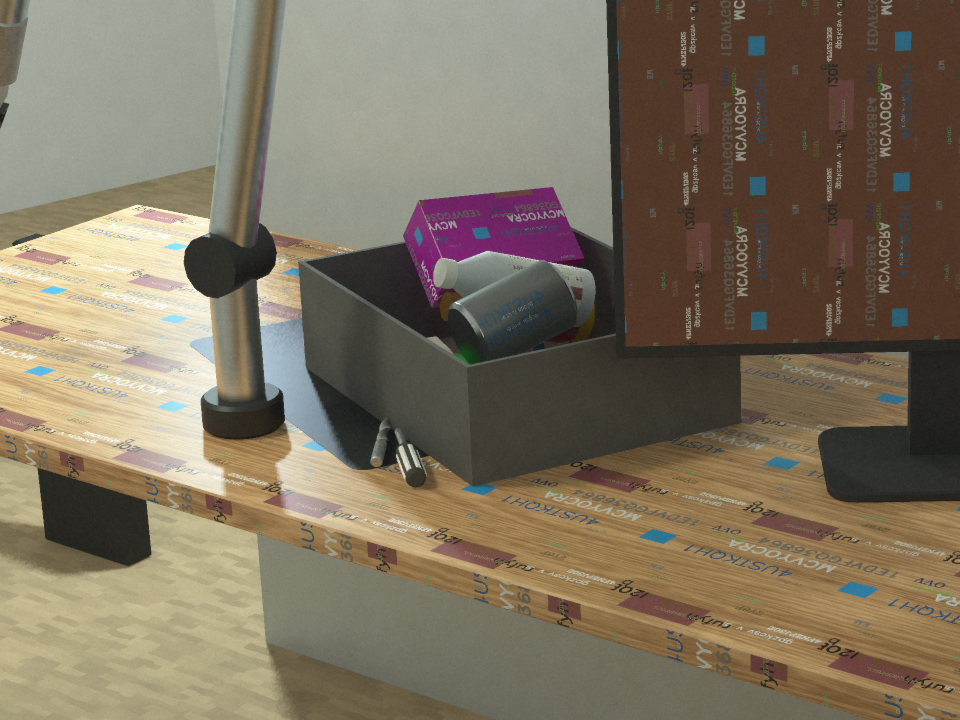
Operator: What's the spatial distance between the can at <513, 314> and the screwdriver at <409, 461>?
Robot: I'd say 0.18 meters.
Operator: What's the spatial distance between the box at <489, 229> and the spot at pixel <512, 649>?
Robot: I'd say 0.94 meters.
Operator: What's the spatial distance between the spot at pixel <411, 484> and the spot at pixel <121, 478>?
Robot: I'd say 0.30 meters.
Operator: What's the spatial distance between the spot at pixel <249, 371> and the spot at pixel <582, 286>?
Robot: I'd say 0.35 meters.
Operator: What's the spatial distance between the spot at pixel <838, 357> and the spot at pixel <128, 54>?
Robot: I'd say 3.75 meters.
